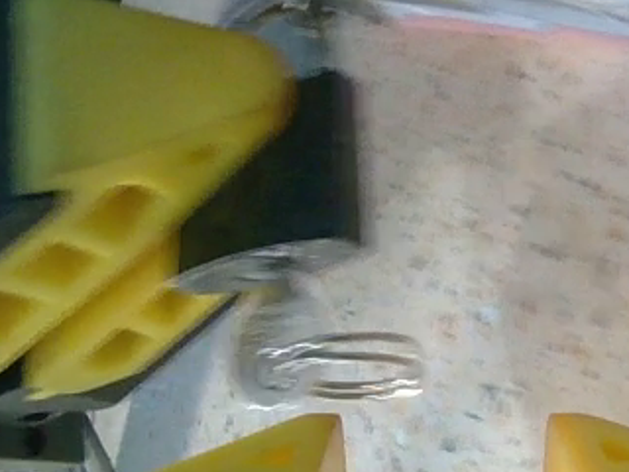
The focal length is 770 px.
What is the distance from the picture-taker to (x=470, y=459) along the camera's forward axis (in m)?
0.147

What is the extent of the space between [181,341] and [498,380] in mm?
59

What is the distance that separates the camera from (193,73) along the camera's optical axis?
11.2cm

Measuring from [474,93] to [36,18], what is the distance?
86mm

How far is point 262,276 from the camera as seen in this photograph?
11.8 cm

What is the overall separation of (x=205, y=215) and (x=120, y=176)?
0.016 metres

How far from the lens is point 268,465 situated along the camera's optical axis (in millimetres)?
81

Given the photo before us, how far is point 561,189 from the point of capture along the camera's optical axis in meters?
0.130

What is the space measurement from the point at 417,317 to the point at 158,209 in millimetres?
74

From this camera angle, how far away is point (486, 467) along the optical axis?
0.142 m

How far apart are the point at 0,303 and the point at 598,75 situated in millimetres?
99

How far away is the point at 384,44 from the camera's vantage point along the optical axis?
0.198m

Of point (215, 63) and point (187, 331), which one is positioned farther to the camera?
point (187, 331)

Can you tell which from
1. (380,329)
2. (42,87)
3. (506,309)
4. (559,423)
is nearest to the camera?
(559,423)

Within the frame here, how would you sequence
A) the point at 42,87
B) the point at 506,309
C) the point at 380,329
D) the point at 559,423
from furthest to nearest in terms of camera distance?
the point at 380,329, the point at 506,309, the point at 42,87, the point at 559,423

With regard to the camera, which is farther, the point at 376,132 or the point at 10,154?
the point at 376,132

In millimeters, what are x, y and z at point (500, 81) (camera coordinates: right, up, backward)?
(37, 31, -150)

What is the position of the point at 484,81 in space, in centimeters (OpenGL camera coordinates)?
(3.5, 3.2, -15.5)

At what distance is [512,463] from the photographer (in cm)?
13.5

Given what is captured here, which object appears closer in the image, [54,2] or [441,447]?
[54,2]

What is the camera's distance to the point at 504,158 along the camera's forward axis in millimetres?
146

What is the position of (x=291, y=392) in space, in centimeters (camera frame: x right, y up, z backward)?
(-0.3, -2.3, -11.7)
